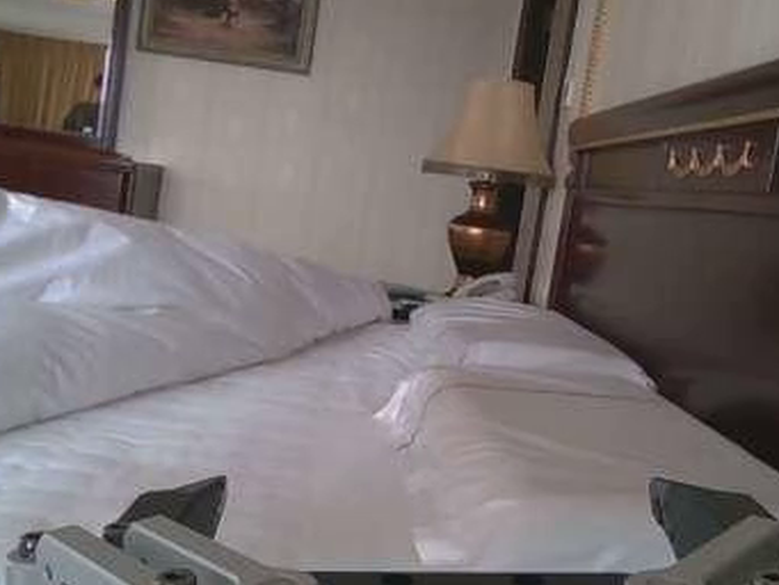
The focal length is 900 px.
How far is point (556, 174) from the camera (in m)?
2.904
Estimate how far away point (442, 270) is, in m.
4.251
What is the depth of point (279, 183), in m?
4.176
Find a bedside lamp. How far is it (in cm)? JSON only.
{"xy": [492, 147], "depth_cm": 281.2}
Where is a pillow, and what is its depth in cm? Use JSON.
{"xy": [487, 334], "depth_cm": 171.8}
